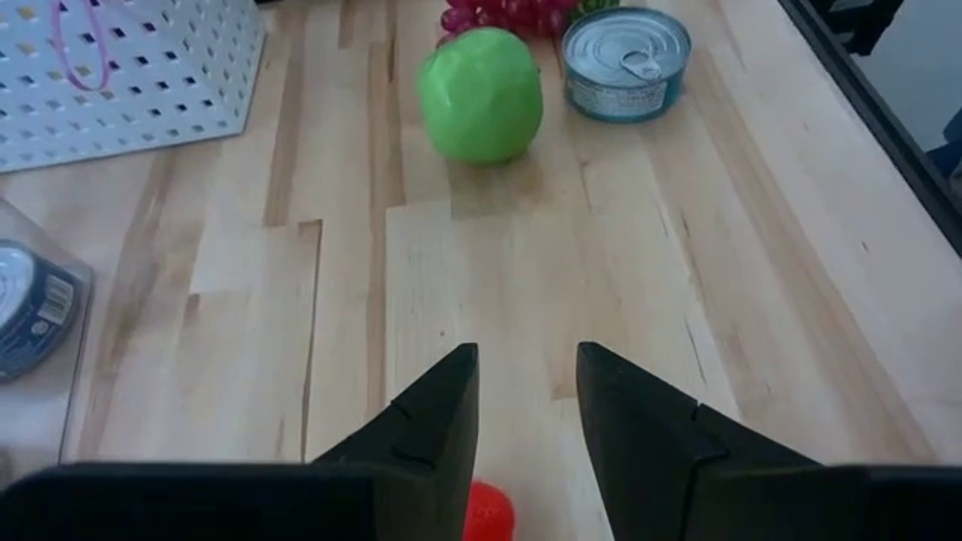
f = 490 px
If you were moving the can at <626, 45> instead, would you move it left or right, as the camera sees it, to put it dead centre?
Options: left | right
left
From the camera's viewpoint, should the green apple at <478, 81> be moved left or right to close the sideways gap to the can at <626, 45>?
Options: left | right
right
